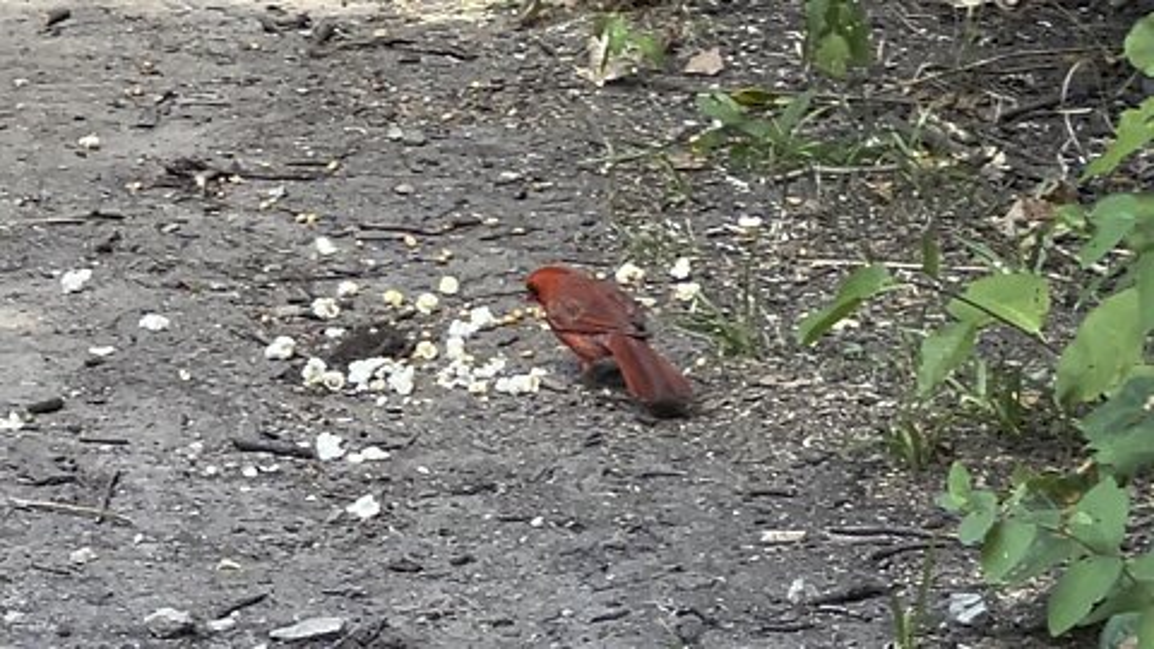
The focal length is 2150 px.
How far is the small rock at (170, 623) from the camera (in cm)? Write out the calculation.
Endpoints: (143, 623), (197, 623)
Physical size ~ 7.3 cm
Size in pixels = 197 - 143 = 54 px
Distance = focal length * physical size / size in pixels = 2150 * 7.3 / 54 = 290.6 cm
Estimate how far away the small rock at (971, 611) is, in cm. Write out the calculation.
Endpoints: (947, 609), (988, 609)
Physical size ~ 5.5 cm
Size in pixels = 988 - 947 = 41 px
Distance = focal length * physical size / size in pixels = 2150 * 5.5 / 41 = 288.4 cm
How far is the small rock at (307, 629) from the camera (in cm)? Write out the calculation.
Endpoints: (268, 634), (346, 623)
Physical size ~ 10.7 cm
Size in pixels = sqrt((346 - 268)**2 + (634 - 623)**2) = 79 px
Distance = focal length * physical size / size in pixels = 2150 * 10.7 / 79 = 291.2 cm
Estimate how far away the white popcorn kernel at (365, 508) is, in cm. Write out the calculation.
Endpoints: (349, 516), (380, 500)
Physical size ~ 5.3 cm
Size in pixels = sqrt((380 - 349)**2 + (516 - 500)**2) = 35 px
Distance = focal length * physical size / size in pixels = 2150 * 5.3 / 35 = 325.6 cm
